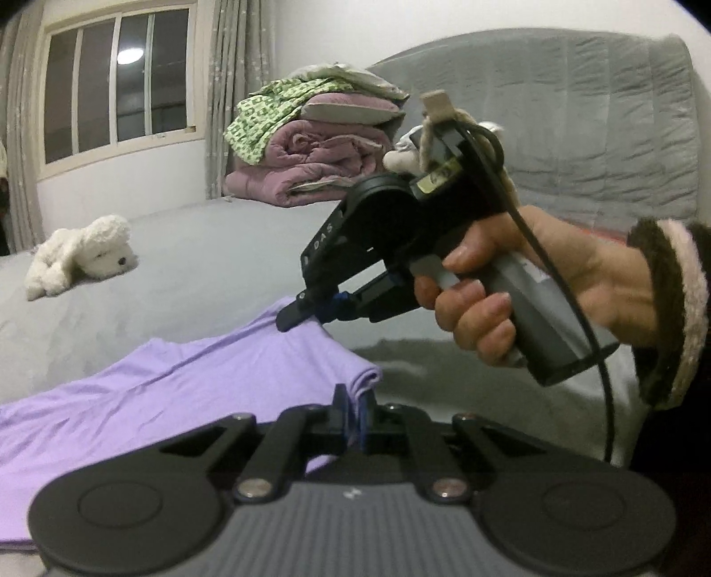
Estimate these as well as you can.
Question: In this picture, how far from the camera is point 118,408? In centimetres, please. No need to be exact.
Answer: Looks like 19 cm.

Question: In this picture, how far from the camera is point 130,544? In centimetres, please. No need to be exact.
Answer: Looks like 4 cm.

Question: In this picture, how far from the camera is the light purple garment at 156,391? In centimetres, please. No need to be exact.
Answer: Looks like 21 cm.

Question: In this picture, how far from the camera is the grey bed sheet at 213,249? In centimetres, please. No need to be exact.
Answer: Looks like 61 cm.

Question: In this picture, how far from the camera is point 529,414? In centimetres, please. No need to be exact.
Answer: Looks like 20 cm.

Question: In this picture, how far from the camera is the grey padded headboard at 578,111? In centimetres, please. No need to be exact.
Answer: Looks like 61 cm.

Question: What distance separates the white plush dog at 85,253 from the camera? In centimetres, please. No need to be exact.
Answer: Around 46 cm.

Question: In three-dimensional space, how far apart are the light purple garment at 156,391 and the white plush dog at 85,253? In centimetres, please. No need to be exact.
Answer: Around 47 cm.

